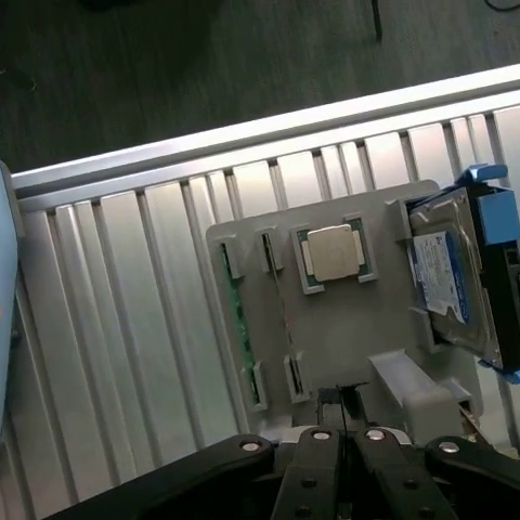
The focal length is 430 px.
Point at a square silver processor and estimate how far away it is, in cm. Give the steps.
Position in the image: (334, 255)
Opposite edges: (305, 258), (360, 247)
Span in the image = sqrt((360 - 305)^2 + (258 - 247)^2) = 56 px
Actual span ≈ 4.7 cm
Depth = focal length * actual span / span in the image = 430 * 4.7 / 56 = 36.1 cm
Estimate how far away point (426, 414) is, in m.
0.238
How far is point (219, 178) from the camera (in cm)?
37.6
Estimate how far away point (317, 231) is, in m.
0.357
